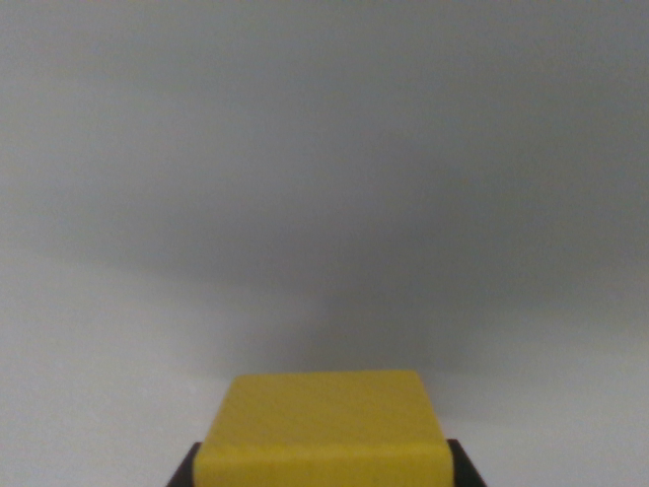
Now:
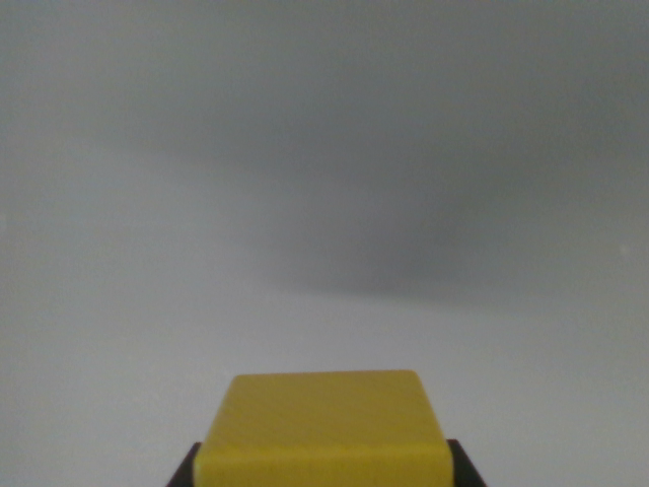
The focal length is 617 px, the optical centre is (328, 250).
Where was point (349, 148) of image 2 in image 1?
[364, 77]
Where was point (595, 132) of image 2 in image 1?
out of view
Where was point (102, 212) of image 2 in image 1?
[22, 164]
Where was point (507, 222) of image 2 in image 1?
[581, 182]
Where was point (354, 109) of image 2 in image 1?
[371, 21]
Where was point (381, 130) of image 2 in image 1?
[409, 51]
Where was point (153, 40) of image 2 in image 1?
out of view
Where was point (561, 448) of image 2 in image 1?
out of view
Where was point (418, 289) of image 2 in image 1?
[457, 274]
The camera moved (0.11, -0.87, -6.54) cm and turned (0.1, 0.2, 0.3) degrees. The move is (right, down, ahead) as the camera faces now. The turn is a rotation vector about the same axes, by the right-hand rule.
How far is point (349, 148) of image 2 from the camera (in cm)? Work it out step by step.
In image 1: (364, 77)
Lens distortion: small
Corrected for the turn = (364, 77) rotated by (-0.1, -0.2, -0.3) degrees = (361, 78)
Disparity in y = 78 - 148 = -70 px
Pixels from centre = 78 - 250 = -172 px
Depth = (focal length * move down - pixels from centre * move ahead) / disparity = (617 * (-0.87) - (-172) * (-6.54)) / (-70) = (-536.79 - 1124.88) / (-70) = -1661.67 / (-70) = 23.7 cm
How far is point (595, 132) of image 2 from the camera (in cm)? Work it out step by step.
In image 1: out of view, so can't triangulate
Depth ~ 23.7 cm
